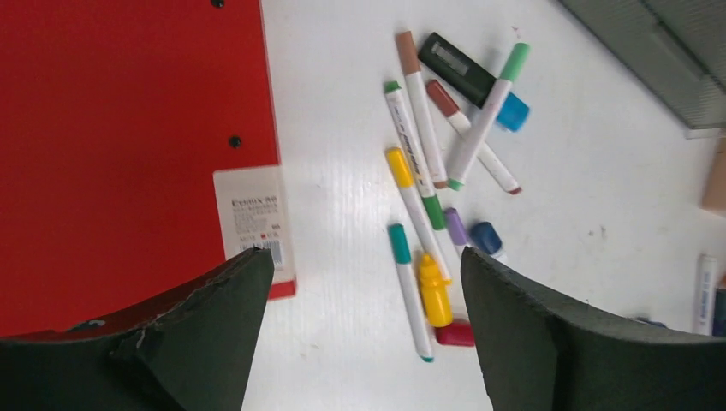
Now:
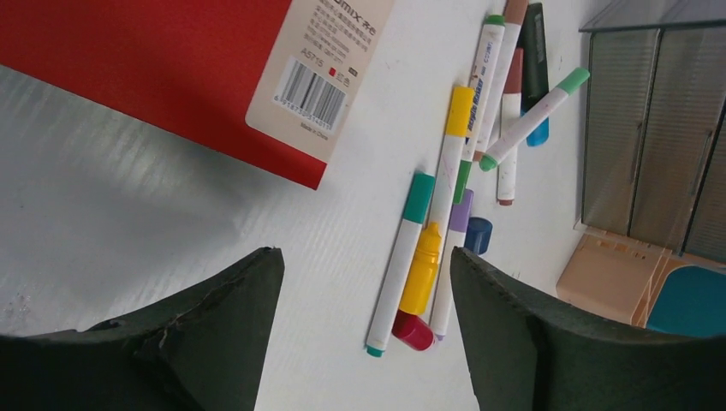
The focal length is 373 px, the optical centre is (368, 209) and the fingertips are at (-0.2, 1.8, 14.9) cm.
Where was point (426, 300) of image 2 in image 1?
[449, 312]
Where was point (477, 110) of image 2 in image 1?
[415, 157]
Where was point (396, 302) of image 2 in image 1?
[423, 322]
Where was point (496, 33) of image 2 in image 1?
[395, 98]
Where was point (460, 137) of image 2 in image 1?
[408, 187]
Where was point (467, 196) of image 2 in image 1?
[452, 216]
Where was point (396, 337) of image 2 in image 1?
[442, 344]
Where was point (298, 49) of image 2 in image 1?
[237, 241]
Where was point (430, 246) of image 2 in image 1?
[428, 273]
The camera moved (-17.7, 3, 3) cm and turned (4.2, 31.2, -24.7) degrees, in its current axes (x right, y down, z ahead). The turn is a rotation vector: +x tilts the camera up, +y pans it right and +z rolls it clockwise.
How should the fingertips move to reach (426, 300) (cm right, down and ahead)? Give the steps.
Match in image 1: (449, 312)
Lens distortion: small
With the camera's turn undone = (449, 312) rotated by (-4.2, -31.2, 24.7) degrees = (182, 330)
Disparity in x = 182 - 426 = -244 px
Pixels from centre = 182 - 368 = -186 px
Depth = (focal length · move right - pixels from centre · move ahead) / disparity = (373 · (-17.7) - (-186) · 3) / (-244) = (-6602.1 - (-558)) / (-244) = -6044.1 / (-244) = 24.8 cm
Right of the camera = (x - centre x) · depth / focal length = (426 - 368) · 24.8 / 373 = 3.9 cm
Down from the camera = (y - centre y) · depth / focal length = (300 - 209) · 24.8 / 373 = 6.1 cm
From the fingertips = (right, down, depth) - fingertips = (3.9, 6.1, 24.8) - (-0.2, 1.8, 14.9) = (4.1, 4.3, 9.9) cm
Between the fingers? no
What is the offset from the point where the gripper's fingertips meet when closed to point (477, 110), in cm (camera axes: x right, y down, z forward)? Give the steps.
Match in image 1: (415, 157)
Lens distortion: small
With the camera's turn undone = (415, 157) rotated by (-4.2, -31.2, 24.7) degrees = (223, 162)
Disparity in x = 223 - 477 = -254 px
Pixels from centre = 223 - 368 = -145 px
Depth = (focal length · move right - pixels from centre · move ahead) / disparity = (373 · (-17.7) - (-145) · 3) / (-254) = (-6602.1 - (-435)) / (-254) = -6167.1 / (-254) = 24.3 cm
Right of the camera = (x - centre x) · depth / focal length = (477 - 368) · 24.3 / 373 = 7.1 cm
Down from the camera = (y - centre y) · depth / focal length = (110 - 209) · 24.3 / 373 = -6.4 cm
From the fingertips = (right, down, depth) - fingertips = (7.1, -6.4, 24.3) - (-0.2, 1.8, 14.9) = (7.3, -8.2, 9.4) cm
Between the fingers? no
